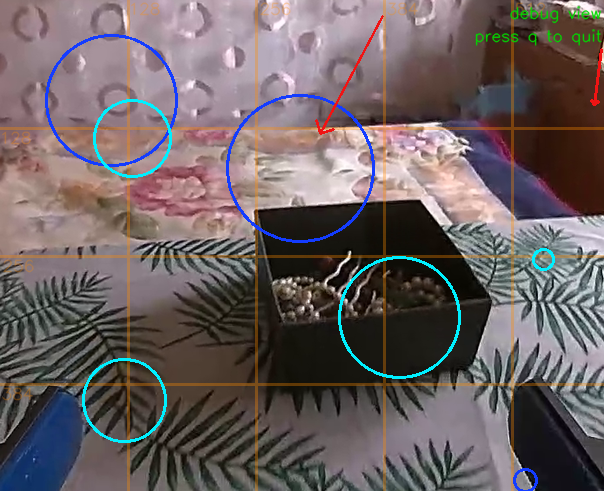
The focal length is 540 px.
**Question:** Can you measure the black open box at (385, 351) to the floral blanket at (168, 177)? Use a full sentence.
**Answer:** In the real scene, the black open box at (385, 351) and the floral blanket at (168, 177) are separated by 1.03 metres, point to point.

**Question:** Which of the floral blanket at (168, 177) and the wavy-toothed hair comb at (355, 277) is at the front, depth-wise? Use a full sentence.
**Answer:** Depth-wise, of the floral blanket at (168, 177) and the wavy-toothed hair comb at (355, 277), the nearer is the wavy-toothed hair comb.

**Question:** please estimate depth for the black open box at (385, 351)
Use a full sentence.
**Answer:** Along the camera's viewing axis, the black open box at (385, 351) is 0.30 metres out.

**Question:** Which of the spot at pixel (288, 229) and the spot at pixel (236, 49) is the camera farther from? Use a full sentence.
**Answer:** Comparing how far the spot at pixel (288, 229) and the spot at pixel (236, 49) are from the camera, the farther is the spot at pixel (236, 49).

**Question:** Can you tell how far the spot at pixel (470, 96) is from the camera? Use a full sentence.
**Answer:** The spot at pixel (470, 96) has a depth from the camera of 1.89 metres.

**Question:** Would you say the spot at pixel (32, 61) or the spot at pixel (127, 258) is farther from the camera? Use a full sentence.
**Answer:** Measured from the camera, the farther of the spot at pixel (32, 61) and the spot at pixel (127, 258) is the spot at pixel (32, 61).

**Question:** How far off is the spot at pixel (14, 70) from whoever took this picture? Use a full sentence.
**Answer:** Relative to the camera, the spot at pixel (14, 70) sits at a depth of 1.82 metres.

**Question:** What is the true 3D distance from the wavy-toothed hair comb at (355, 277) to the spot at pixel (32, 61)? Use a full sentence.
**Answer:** The segment joining the wavy-toothed hair comb at (355, 277) and the spot at pixel (32, 61) has a length of 1.97 metres.

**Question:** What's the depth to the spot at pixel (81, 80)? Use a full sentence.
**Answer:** Along the camera's viewing axis, the spot at pixel (81, 80) is 1.91 metres out.

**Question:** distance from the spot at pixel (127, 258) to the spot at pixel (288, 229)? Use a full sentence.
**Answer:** Measured in 3D, the distance from the spot at pixel (127, 258) to the spot at pixel (288, 229) is 0.14 metres.

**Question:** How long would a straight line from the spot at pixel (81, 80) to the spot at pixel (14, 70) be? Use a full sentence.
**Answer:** A string stretched from the spot at pixel (81, 80) to the spot at pixel (14, 70) would measure 0.29 metres.

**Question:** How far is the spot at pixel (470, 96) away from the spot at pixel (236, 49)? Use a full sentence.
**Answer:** A straight line from the spot at pixel (470, 96) to the spot at pixel (236, 49) would be 0.92 metres long.

